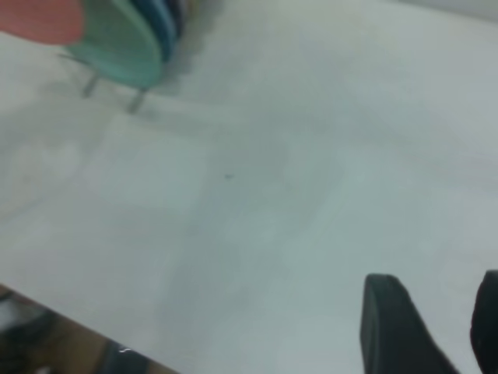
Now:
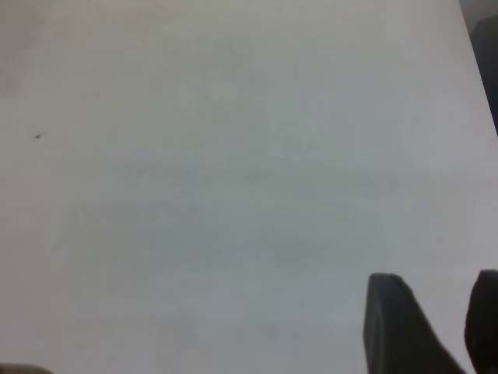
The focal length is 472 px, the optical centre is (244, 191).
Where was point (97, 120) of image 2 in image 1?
[270, 178]
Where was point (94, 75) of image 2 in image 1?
[277, 131]
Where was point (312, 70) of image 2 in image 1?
[487, 176]
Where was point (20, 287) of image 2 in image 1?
[184, 315]
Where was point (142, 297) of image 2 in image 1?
[272, 358]
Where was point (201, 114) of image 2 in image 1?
[362, 197]
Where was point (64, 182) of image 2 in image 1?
[233, 232]
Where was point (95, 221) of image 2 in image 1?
[249, 276]
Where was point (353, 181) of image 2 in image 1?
hidden
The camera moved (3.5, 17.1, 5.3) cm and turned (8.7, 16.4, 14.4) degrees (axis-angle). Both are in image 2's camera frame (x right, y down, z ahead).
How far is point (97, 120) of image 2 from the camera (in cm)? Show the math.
Same point in image 1: (270, 178)
Lens distortion: small
With the camera's turn undone = (270, 178) rotated by (-8.7, -16.4, -14.4) degrees = (139, 261)
Disparity in y = 261 - 120 = 141 px
Pixels from centre = 261 - 191 = 70 px
Depth = (focal length · move down - pixels from centre · move ahead) / disparity = (472 · 17.1 - 70 · 5.3) / 141 = (8071.2 - 371) / 141 = 7700.2 / 141 = 54.6 cm
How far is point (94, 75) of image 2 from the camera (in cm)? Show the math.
Same point in image 1: (277, 131)
Lens distortion: small
With the camera's turn undone = (277, 131) rotated by (-8.7, -16.4, -14.4) degrees = (134, 213)
Disparity in y = 213 - 75 = 138 px
Pixels from centre = 213 - 191 = 22 px
Depth = (focal length · move down - pixels from centre · move ahead) / disparity = (472 · 17.1 - 22 · 5.3) / 138 = (8071.2 - 116.6) / 138 = 7954.6 / 138 = 57.6 cm
